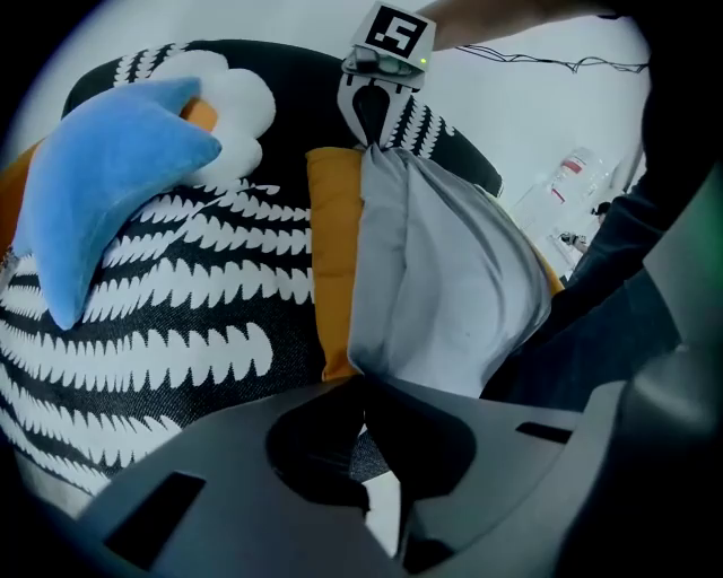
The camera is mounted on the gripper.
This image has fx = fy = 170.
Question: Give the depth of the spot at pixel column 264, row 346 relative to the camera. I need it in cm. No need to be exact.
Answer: About 12 cm.

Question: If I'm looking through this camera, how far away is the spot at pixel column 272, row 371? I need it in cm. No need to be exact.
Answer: About 11 cm.

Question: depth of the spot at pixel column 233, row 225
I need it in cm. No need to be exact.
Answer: About 16 cm.

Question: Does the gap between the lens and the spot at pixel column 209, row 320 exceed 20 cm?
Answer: No.

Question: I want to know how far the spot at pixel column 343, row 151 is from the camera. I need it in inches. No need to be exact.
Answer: About 8 in.

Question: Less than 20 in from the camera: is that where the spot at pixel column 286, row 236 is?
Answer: Yes.

